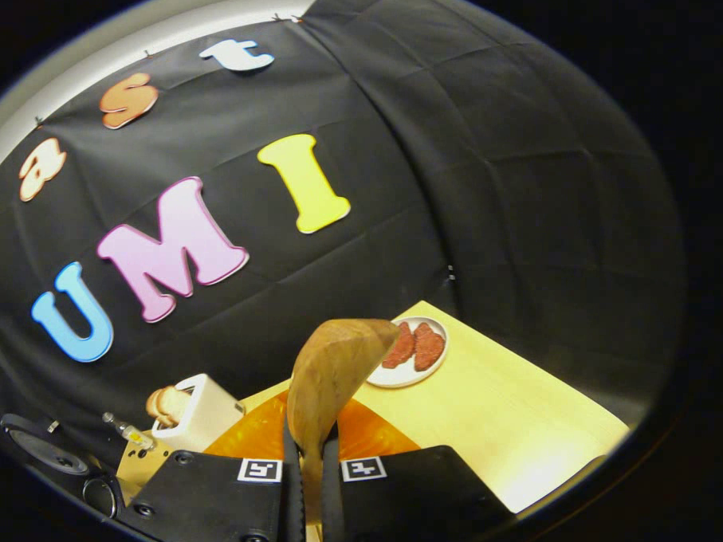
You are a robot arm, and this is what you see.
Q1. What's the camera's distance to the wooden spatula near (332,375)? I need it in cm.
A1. Measured from the camera, the wooden spatula near (332,375) is 8.1 cm away.

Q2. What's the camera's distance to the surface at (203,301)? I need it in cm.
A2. Measured from the camera, the surface at (203,301) is 58.5 cm away.

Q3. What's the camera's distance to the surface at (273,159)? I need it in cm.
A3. Measured from the camera, the surface at (273,159) is 62.0 cm away.

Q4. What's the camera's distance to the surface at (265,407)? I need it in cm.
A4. Measured from the camera, the surface at (265,407) is 10.3 cm away.

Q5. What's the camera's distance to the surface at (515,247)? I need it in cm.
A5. Measured from the camera, the surface at (515,247) is 69.7 cm away.

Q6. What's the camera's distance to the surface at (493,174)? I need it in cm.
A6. Measured from the camera, the surface at (493,174) is 62.8 cm away.

